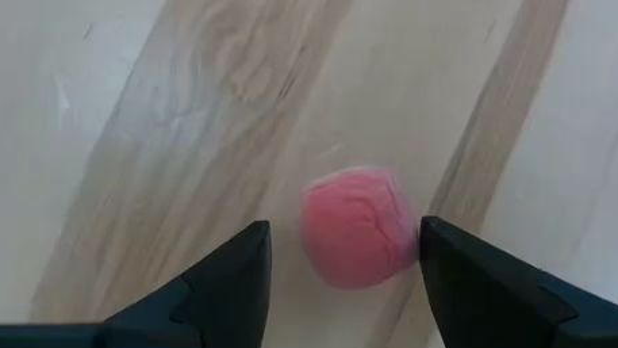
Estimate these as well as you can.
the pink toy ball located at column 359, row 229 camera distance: 0.115 m.
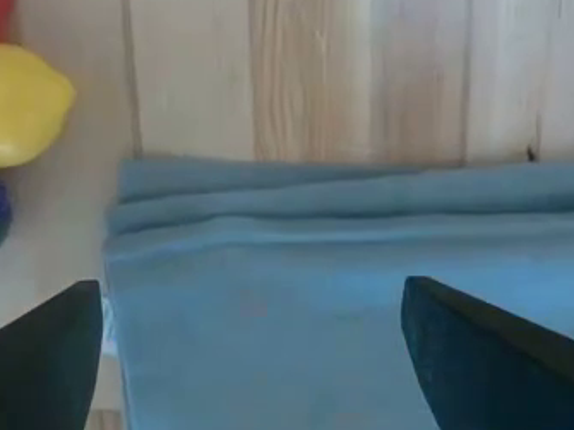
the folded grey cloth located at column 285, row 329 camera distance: 0.223 m.
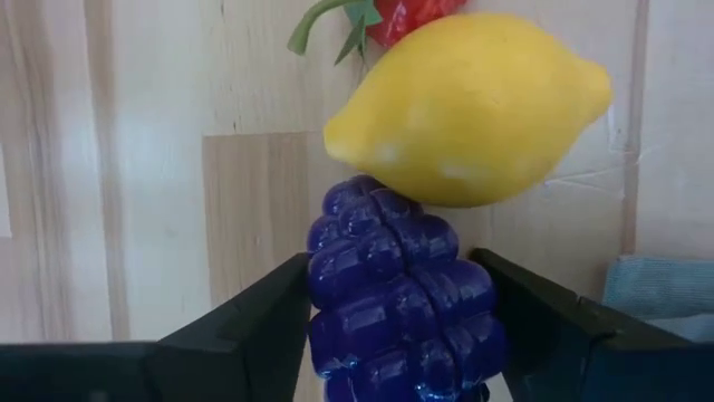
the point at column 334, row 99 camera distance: 0.105 m.
